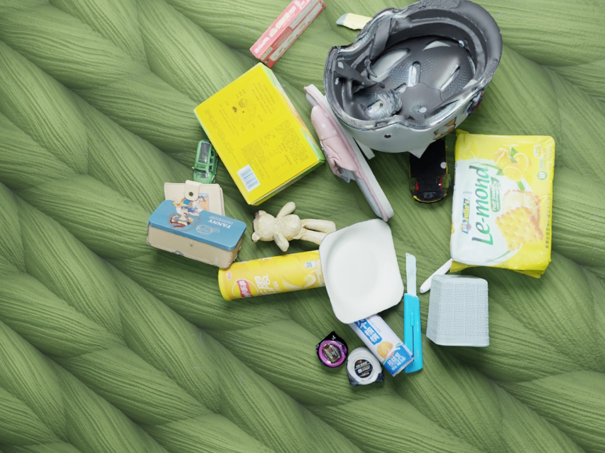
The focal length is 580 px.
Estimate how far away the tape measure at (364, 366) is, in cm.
106.3
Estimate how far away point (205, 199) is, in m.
1.098
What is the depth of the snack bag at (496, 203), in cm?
96.6
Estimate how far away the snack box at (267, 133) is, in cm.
105.9
